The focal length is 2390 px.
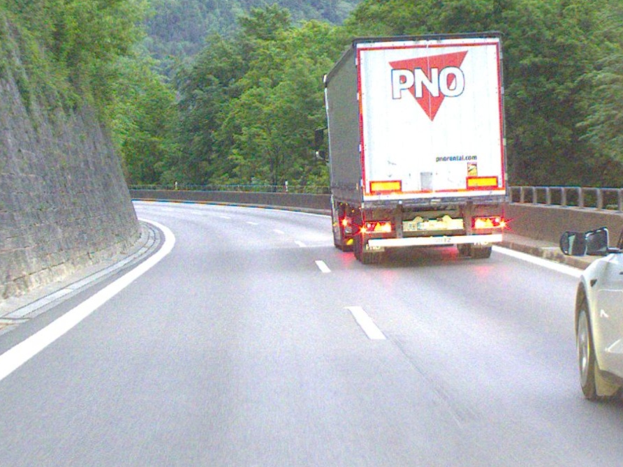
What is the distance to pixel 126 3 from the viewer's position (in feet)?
199

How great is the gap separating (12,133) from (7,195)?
3.36 metres

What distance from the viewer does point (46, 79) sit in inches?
1755

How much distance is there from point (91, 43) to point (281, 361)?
114ft

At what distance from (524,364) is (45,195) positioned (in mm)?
19932

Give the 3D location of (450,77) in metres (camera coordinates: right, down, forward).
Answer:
(2.37, -2.63, 40.60)

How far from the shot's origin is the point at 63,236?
1603 inches

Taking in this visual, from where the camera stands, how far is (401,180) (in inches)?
1599

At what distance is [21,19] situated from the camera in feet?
143

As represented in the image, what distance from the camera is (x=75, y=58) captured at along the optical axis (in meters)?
54.4

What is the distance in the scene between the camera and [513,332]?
24.1 m

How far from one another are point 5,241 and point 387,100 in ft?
33.1

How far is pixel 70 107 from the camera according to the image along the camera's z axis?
49.4m

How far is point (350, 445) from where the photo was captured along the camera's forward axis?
46.2ft

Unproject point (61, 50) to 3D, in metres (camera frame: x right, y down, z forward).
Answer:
(-5.16, -3.77, 49.44)

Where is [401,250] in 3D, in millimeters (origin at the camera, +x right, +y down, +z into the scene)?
(1611, 296, 42830)
